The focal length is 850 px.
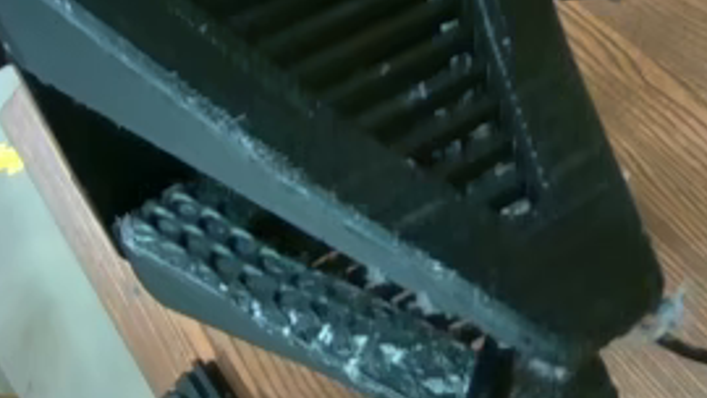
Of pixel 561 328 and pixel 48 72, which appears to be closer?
pixel 561 328

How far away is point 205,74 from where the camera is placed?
9.0 centimetres

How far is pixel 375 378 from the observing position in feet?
0.372

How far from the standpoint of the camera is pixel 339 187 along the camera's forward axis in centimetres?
8.6

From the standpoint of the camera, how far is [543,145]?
0.089 metres

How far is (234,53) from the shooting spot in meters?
0.091

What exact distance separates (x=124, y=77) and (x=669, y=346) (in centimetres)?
42.9

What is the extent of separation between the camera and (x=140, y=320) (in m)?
0.712

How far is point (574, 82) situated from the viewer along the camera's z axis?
0.304 ft

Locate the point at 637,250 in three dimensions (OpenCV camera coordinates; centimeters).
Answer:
(2.9, 0.5, 8.5)

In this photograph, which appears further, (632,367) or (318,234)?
(632,367)

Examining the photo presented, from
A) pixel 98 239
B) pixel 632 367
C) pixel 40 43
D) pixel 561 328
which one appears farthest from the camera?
pixel 98 239

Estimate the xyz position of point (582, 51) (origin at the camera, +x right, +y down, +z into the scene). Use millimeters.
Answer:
(151, -97, 546)

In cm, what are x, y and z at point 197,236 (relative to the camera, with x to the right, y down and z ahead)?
(-2.3, 0.6, 13.0)

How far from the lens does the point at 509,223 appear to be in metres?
0.085

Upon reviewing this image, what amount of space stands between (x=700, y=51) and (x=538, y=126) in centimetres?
46.0

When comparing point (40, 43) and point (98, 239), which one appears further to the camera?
point (98, 239)

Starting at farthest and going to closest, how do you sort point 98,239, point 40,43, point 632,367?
point 98,239 → point 632,367 → point 40,43

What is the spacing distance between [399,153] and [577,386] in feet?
0.130

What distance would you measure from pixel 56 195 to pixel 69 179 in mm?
21

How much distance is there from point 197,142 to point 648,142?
45.4 cm

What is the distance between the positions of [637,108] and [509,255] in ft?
1.519

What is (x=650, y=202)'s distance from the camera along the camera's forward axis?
19.35 inches
